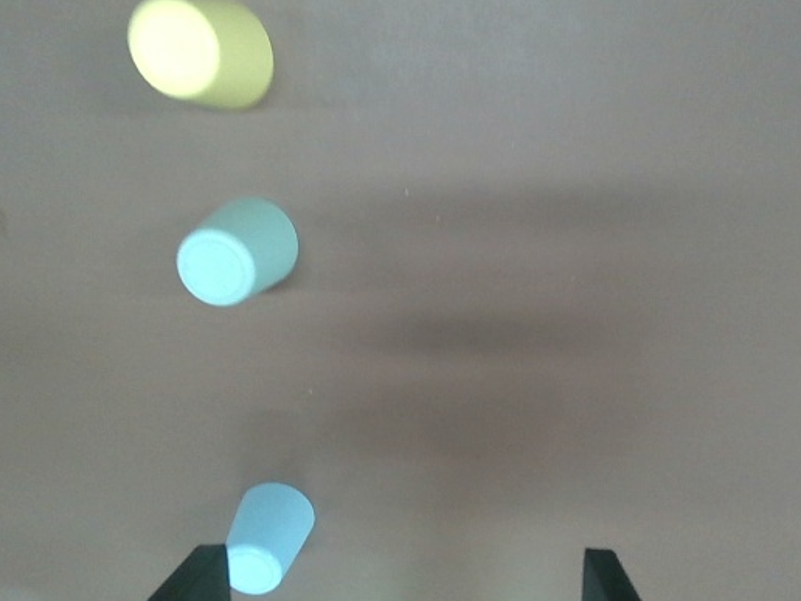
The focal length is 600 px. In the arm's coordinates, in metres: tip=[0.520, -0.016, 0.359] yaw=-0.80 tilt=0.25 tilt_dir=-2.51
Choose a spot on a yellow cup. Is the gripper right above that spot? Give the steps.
Yellow cup: pixel (202, 50)
Spot straight below the gripper: (449, 262)
Gap right in the image: about -0.149 m
Gap up in the image: about 0.155 m
Image right, in the arm's axes = (cos(yaw), sin(yaw)) = (cos(-0.80), sin(-0.80)) = (0.697, -0.717)
Image up, in the arm's axes = (-sin(yaw), cos(yaw)) = (0.717, 0.697)
Move = gap right * image right + gap up * image up = -0.149 * (0.697, -0.717) + 0.155 * (0.717, 0.697) = (0.007, 0.215) m
Goal = tip + move = (0.520, -0.016) + (0.007, 0.215) = (0.527, 0.199) m
Distance to move = sqrt(0.007^2 + 0.215^2) = 0.215 m
Lined up (within 0.02 m)? 0.215 >= 0.02, so no
